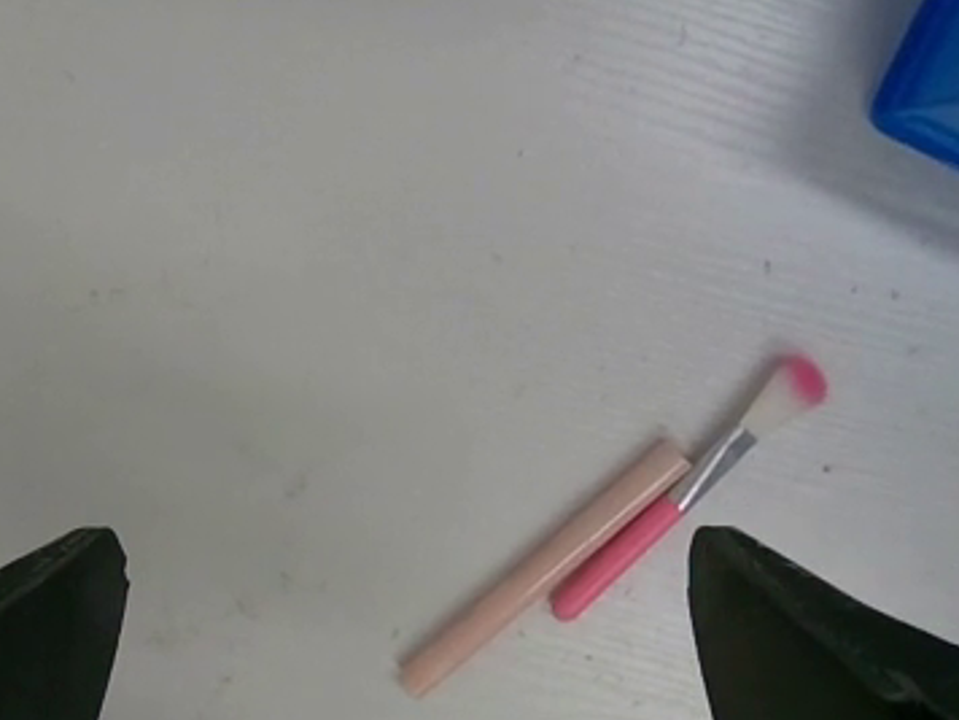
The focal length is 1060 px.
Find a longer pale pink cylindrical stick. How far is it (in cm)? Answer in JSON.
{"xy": [661, 465], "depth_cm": 36.2}
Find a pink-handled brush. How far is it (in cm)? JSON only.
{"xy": [793, 389], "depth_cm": 35.6}
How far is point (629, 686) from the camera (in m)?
0.39
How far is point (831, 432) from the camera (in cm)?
36.1
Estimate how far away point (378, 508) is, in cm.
37.5
